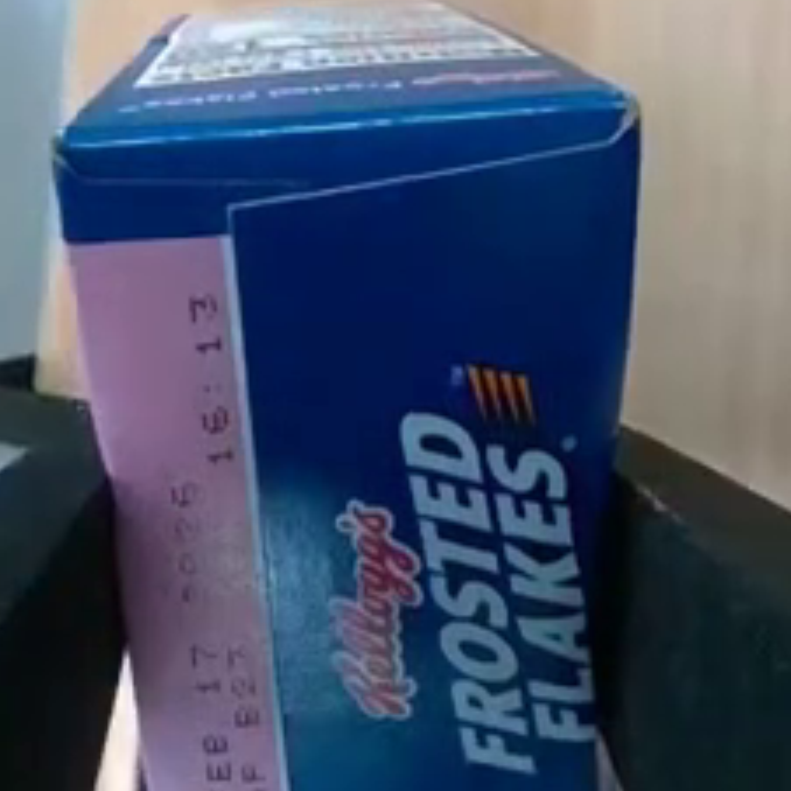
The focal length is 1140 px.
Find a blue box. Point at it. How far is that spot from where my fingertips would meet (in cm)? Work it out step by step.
Where the fingertips would meet: at (357, 460), depth ≈ 11.0 cm
Blue box: at (351, 169), depth ≈ 7.5 cm
Forward = object depth − fingertip depth = 7.5 − 11.0 = -3.5 cm
Right of the fingertips ≈ -0.4 cm
Down from the fingertips ≈ -2.5 cm
Straight-line distance = √(forward² + right² + down²) = √((-3.5)² + (-0.4)² + (-2.5)²) = 4.3 cm
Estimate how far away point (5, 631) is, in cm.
6.4
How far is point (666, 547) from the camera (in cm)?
8.0
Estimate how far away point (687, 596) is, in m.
0.077
